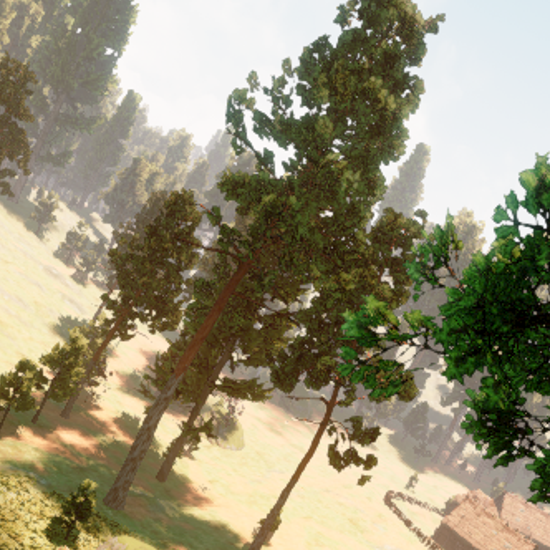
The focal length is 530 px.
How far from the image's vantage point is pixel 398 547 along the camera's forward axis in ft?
196

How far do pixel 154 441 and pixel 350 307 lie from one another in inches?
1245

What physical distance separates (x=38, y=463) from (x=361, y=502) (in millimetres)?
44450

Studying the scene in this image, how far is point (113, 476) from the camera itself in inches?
1764

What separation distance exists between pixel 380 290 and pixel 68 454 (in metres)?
28.9

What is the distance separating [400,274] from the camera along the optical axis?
39510 millimetres

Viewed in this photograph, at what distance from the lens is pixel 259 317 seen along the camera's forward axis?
161 ft

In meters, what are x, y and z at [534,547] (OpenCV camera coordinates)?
(36.96, 38.66, 66.67)

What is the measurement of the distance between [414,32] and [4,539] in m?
37.7

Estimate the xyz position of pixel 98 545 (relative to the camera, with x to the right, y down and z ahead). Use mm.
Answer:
(-10016, 15562, 29606)

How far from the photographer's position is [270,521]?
1599 inches

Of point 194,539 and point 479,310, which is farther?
point 194,539

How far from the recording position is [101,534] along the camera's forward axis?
3185 centimetres

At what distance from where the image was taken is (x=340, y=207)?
40010 millimetres

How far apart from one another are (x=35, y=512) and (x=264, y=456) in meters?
46.3

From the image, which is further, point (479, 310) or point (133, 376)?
point (133, 376)

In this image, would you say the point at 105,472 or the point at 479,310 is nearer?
the point at 479,310

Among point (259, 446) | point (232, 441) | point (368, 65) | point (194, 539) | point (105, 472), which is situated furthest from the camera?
point (259, 446)

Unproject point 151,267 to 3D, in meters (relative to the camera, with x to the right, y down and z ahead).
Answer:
(-10.76, -0.27, 50.07)

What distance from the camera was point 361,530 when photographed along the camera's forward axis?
60982 millimetres

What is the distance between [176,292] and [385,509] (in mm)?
43281

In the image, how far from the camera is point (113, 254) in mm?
50349

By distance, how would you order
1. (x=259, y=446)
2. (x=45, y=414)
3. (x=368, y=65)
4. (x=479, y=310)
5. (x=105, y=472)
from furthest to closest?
(x=259, y=446)
(x=45, y=414)
(x=105, y=472)
(x=368, y=65)
(x=479, y=310)
